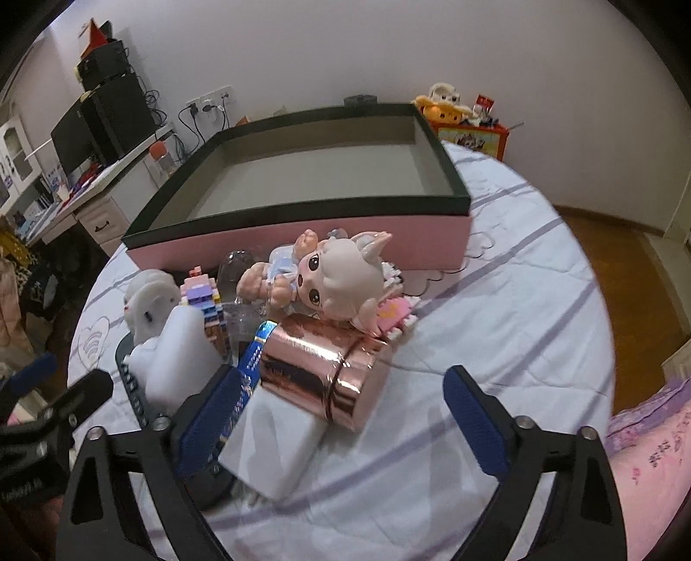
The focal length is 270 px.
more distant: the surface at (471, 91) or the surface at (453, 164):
the surface at (471, 91)
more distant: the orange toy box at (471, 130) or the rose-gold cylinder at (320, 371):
the orange toy box
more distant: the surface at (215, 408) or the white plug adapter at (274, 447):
the white plug adapter at (274, 447)
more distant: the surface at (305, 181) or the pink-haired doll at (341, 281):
the surface at (305, 181)
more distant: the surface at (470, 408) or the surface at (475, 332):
the surface at (475, 332)
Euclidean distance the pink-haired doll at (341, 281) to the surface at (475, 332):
0.09 m
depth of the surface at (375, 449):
0.11 m
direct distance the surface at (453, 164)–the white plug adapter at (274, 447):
0.20 m
